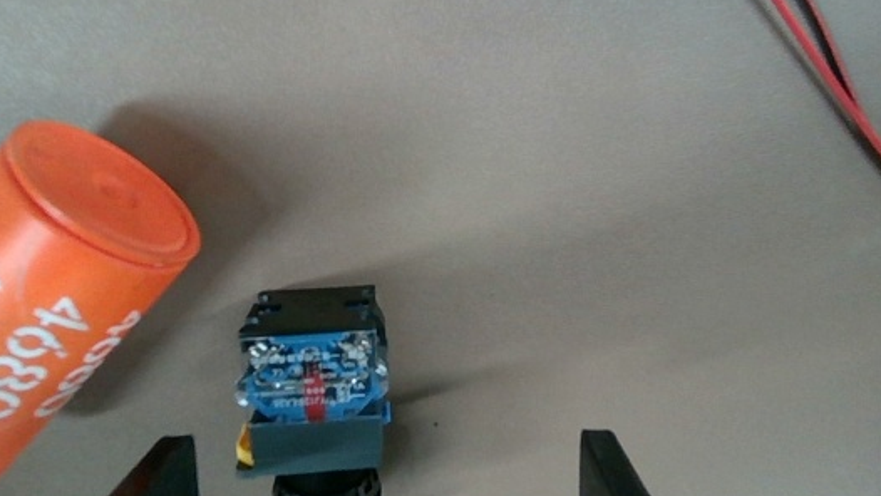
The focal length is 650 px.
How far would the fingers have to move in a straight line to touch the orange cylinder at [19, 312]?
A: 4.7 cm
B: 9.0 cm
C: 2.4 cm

B

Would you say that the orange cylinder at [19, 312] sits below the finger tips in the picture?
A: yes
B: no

B

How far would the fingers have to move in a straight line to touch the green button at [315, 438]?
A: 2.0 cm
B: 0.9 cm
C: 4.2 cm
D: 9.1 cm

A

